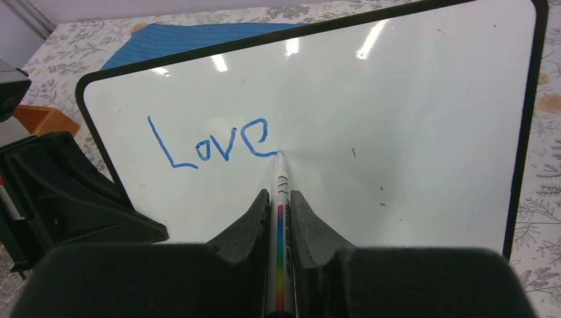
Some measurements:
Of the two, the spot at pixel (x=429, y=57) and the spot at pixel (x=128, y=83), the farther is the spot at pixel (x=128, y=83).
The distance from the spot at pixel (x=251, y=88) to the spot at pixel (x=350, y=135) is 3 inches.
The spot at pixel (x=128, y=83) lies at a distance from the spot at pixel (x=327, y=287) of about 8 inches.
Between the spot at pixel (x=349, y=240) and the spot at pixel (x=327, y=287), the one more in the foreground is the spot at pixel (x=327, y=287).
The depth of the spot at pixel (x=350, y=135) is 8 inches.
The picture puts the spot at pixel (x=251, y=88) at a depth of 7 inches.
The distance from the camera to the spot at pixel (x=478, y=75) is 7 inches.
